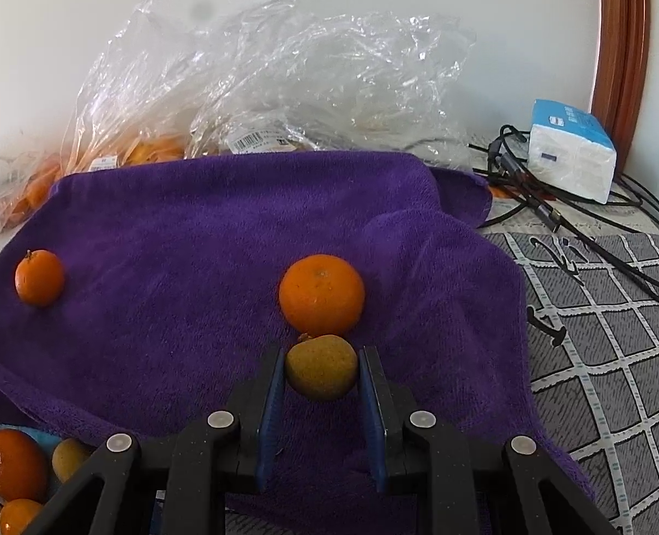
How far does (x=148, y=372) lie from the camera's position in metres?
0.14

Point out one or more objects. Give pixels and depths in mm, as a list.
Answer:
- small tangerine (38, 276): 162 mm
- blue-white box (570, 155): 231 mm
- purple towel (184, 247): 210 mm
- round orange (321, 293): 143 mm
- yellow-green fruit (321, 367): 106 mm

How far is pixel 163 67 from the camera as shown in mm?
277

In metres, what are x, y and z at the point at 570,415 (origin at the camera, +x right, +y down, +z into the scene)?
(0.107, 0.065, 0.110)

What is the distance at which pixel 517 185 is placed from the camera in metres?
0.25

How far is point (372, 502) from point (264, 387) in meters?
0.05

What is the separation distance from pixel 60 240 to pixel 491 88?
490 mm

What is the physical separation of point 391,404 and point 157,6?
16.97 inches

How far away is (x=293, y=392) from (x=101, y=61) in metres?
0.37

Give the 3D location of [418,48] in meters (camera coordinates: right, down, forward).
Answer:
(0.072, -0.175, 0.222)

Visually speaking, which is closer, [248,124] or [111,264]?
[111,264]

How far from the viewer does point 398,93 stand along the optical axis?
0.28m

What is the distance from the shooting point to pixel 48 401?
96 millimetres

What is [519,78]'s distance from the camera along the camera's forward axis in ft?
1.07

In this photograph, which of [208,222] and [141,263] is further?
[208,222]

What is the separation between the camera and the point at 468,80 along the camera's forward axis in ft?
1.09

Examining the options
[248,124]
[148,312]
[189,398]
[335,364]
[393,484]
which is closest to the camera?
[393,484]

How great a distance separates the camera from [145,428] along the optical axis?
0.12 metres
